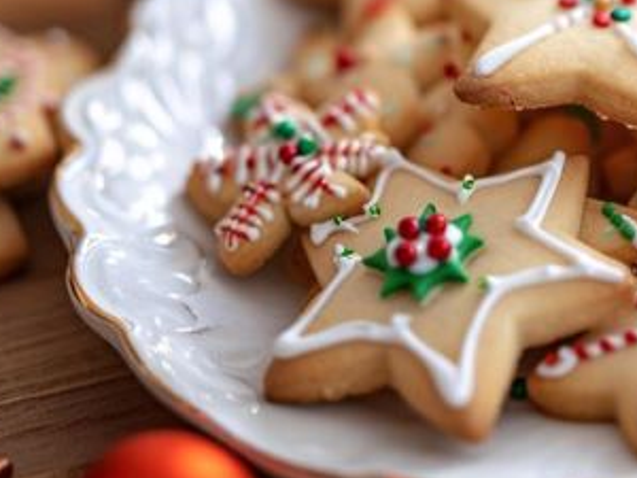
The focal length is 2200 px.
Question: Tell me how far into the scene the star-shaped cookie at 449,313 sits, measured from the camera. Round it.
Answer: I'd say 22 in.

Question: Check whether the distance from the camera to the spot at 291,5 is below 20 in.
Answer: no

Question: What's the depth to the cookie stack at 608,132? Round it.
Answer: Roughly 25 in.

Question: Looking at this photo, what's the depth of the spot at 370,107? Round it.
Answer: I'd say 25 in.

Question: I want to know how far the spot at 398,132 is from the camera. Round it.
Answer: Its depth is about 25 in.

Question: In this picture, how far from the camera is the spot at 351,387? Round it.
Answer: Close to 22 in.

